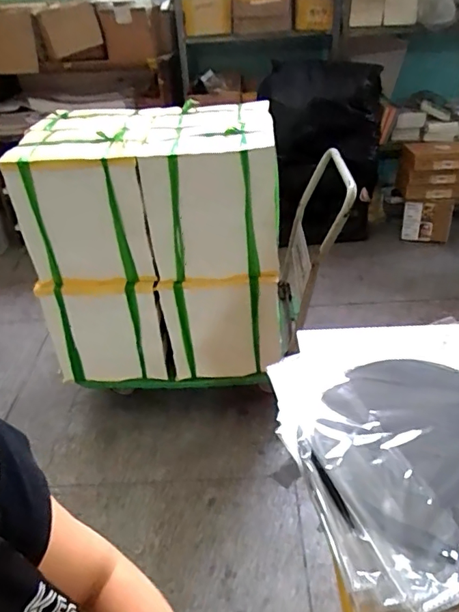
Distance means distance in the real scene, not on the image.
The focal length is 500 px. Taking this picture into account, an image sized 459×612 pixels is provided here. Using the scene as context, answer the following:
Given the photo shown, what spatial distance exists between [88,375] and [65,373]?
0.284 feet

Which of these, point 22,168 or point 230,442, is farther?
point 230,442

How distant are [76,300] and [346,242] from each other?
5.327 feet

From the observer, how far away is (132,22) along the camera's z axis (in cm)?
229.2

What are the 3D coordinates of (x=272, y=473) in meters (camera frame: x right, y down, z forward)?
(0.140, 0.541, 1.601)

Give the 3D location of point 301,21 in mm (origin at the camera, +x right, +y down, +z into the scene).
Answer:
(342, -1345, 2411)

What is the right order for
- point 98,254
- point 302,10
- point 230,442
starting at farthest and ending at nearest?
point 302,10
point 230,442
point 98,254

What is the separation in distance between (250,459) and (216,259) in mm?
674

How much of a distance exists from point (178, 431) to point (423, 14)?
2.126 m

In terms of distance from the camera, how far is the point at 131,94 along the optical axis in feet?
8.310

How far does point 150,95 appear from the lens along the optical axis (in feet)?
8.289

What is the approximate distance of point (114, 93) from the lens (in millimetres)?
2532

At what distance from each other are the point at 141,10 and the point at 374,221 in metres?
1.566

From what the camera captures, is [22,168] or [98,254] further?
[98,254]

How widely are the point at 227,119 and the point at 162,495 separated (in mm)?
1174

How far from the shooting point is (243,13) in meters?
2.359

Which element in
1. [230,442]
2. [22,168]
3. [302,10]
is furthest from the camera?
[302,10]

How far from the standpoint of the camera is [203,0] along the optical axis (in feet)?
8.321

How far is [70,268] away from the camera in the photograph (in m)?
1.518

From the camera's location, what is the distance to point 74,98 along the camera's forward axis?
8.387ft

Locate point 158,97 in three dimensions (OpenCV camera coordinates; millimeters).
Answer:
(-353, -1031, 2520)

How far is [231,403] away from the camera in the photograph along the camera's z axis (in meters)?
1.850

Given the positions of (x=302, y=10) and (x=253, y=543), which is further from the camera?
(x=302, y=10)
